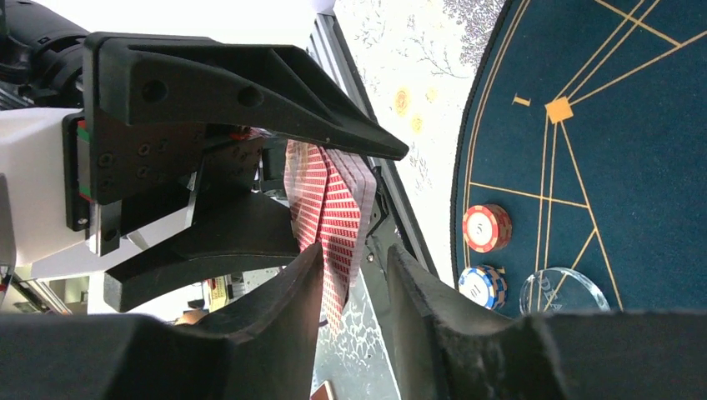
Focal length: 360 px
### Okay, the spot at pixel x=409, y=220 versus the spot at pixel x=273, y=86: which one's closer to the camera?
The spot at pixel x=273, y=86.

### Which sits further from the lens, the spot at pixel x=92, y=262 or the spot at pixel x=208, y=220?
The spot at pixel x=92, y=262.

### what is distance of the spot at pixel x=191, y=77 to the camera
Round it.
11 centimeters.

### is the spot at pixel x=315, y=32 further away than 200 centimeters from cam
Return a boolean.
False

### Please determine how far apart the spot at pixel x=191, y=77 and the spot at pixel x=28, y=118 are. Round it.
5 centimeters.

